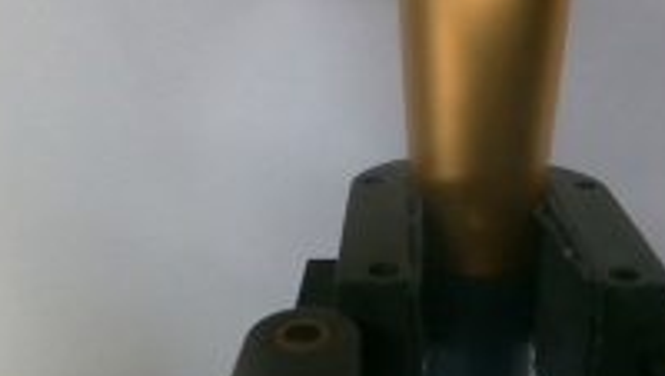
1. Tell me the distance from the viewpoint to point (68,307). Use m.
It's about 0.174 meters away.
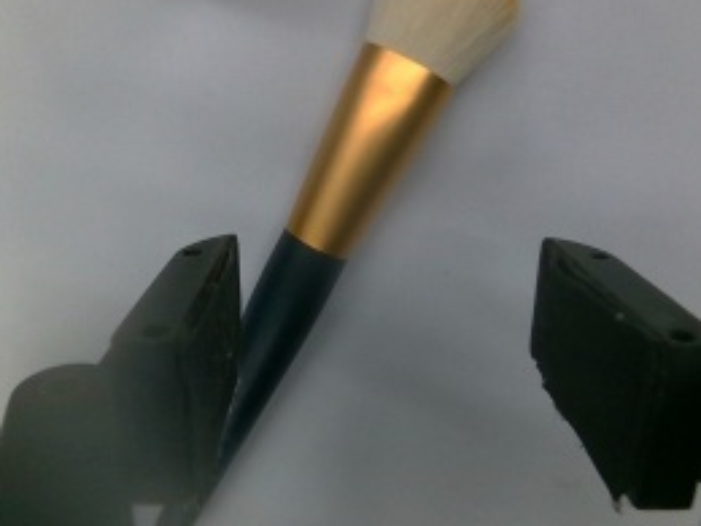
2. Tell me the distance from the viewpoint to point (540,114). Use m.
It's about 0.140 meters away.
